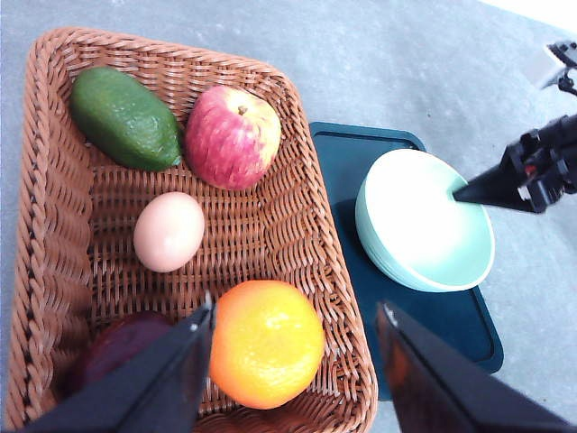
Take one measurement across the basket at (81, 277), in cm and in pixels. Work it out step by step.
Physical span ~ 19.7 cm
Opposite edges: (17, 227), (335, 233)
Apparent span = sqrt((335 - 17)**2 + (233 - 227)**2) = 318 px
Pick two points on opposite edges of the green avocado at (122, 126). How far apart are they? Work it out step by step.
Physical span ~ 5.5 cm
Opposite edges: (103, 152), (150, 91)
Apparent span = sqrt((150 - 103)**2 + (152 - 91)**2) = 77 px
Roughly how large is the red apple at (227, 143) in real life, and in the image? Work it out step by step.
Physical span ~ 7.6 cm
Opposite edges: (208, 183), (252, 95)
Apparent span = sqrt((252 - 208)**2 + (183 - 95)**2) = 98 px
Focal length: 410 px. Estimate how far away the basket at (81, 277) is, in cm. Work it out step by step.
Depth = focal length * physical span / apparent span = 410 * 19.7 / 318 = 25.4 cm
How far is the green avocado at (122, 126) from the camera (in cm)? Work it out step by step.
Depth = focal length * physical span / apparent span = 410 * 5.5 / 77 = 29.3 cm
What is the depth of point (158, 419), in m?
0.085
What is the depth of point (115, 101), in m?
0.275
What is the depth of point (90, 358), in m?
0.210
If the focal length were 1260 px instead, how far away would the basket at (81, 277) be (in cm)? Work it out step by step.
Depth = focal length * physical span / apparent span = 1260 * 19.7 / 318 = 78.1 cm
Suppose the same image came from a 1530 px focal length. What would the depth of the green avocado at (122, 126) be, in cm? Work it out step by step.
Depth = focal length * physical span / apparent span = 1530 * 5.5 / 77 = 109.3 cm
